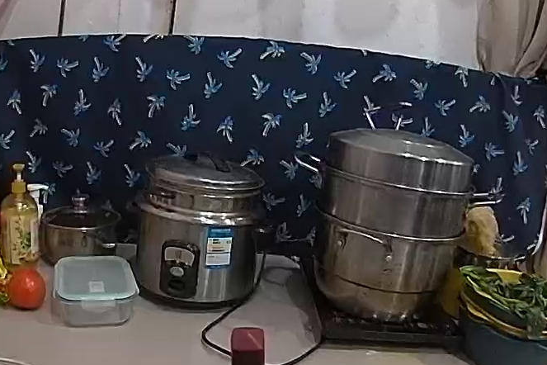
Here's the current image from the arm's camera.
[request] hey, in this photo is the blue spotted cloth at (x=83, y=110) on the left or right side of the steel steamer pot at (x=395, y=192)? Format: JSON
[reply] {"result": "left"}
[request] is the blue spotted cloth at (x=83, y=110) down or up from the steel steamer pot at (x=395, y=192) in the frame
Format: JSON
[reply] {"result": "up"}
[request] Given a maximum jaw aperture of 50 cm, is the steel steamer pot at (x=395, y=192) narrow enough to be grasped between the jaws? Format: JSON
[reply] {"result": true}
